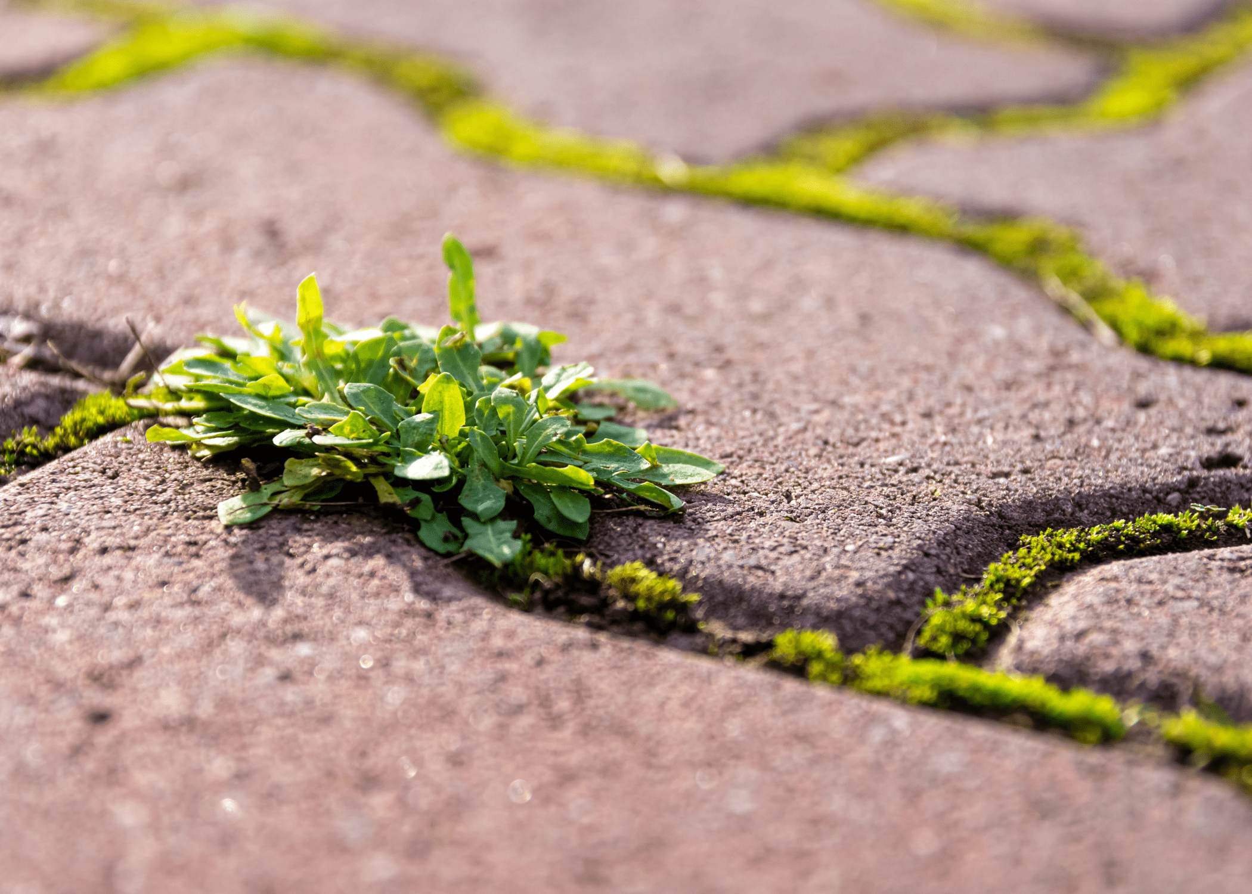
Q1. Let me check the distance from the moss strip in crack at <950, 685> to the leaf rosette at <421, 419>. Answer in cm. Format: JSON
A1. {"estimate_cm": 10.5}

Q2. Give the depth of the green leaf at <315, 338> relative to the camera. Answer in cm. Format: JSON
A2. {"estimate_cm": 31.1}

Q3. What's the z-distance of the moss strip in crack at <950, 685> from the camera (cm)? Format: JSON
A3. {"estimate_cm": 26.6}

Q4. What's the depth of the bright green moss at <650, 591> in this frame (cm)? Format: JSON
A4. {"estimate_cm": 28.2}

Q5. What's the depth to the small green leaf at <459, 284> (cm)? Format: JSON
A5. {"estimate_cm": 33.2}

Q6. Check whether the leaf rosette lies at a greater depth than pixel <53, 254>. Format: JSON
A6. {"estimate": false}

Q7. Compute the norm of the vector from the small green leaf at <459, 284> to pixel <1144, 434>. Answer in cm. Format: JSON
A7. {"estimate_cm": 14.1}

